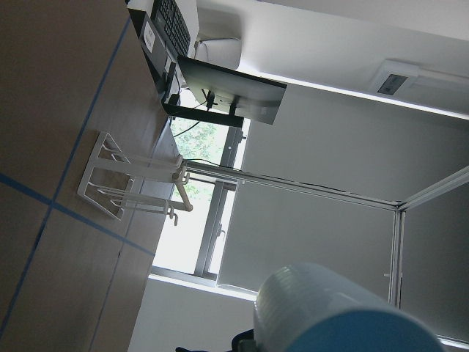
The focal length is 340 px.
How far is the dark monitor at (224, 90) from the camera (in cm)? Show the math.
Real size ~ 31.5 cm
Edges: (184, 79), (279, 105)
Size in the image = sqrt((279 - 184)**2 + (105 - 79)**2) = 98 px
Distance from the camera = focal length * real size / size in the image = 340 * 31.5 / 98 = 109.3 cm
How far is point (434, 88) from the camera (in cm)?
254.9
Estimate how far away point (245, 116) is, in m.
1.327
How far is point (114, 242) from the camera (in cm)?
86.3
